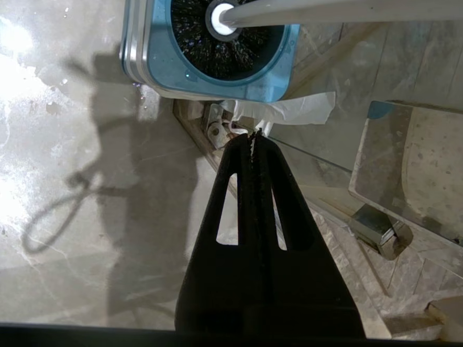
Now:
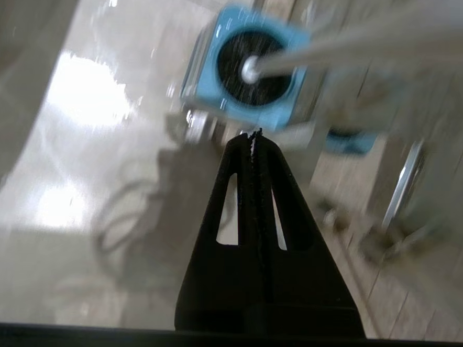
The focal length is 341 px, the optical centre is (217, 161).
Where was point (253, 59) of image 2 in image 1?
[226, 8]
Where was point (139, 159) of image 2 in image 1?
[83, 155]
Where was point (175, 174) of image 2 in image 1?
[135, 163]
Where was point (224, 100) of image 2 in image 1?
[191, 74]
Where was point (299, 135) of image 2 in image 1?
[304, 108]
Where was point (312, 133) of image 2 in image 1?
[327, 105]
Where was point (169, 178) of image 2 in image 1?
[128, 170]
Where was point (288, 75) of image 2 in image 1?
[277, 21]
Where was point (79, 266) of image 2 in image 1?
[39, 297]
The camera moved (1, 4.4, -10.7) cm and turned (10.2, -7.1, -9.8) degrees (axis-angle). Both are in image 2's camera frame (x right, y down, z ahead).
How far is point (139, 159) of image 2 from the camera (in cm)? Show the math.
In image 1: (83, 155)
Lens distortion: small
Corrected for the turn = (83, 155) rotated by (-10.2, 7.1, 9.8) degrees = (127, 196)
Shift in y = 196 - 159 = 37 px
Pixels from centre = 196 - 161 = 35 px
Depth = (focal length * move down - pixels from centre * move ahead) / shift = (341 * 4.4 - 35 * (-10.7)) / 37 = (1500.4 - (-374.5)) / 37 = 1874.9 / 37 = 50.7 cm
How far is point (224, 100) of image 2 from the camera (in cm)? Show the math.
In image 1: (191, 74)
Lens distortion: small
Corrected for the turn = (191, 74) rotated by (-10.2, 7.1, 9.8) degrees = (243, 137)
Shift in y = 137 - 100 = 37 px
Pixels from centre = 137 - 161 = -24 px
Depth = (focal length * move down - pixels from centre * move ahead) / shift = (341 * 4.4 - (-24) * (-10.7)) / 37 = (1500.4 - 256.8) / 37 = 1243.6 / 37 = 33.6 cm
